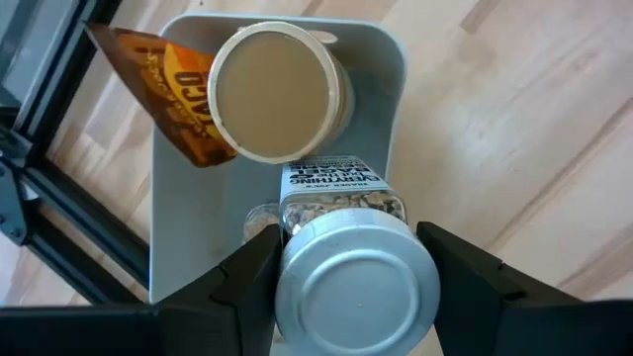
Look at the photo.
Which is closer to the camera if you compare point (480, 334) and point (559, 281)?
Point (480, 334)
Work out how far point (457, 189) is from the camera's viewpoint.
9.2 in
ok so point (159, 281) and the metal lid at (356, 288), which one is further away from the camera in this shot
Point (159, 281)
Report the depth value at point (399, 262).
3.2 in
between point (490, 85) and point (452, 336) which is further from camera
Point (490, 85)
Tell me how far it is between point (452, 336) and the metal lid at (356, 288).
1.1 in
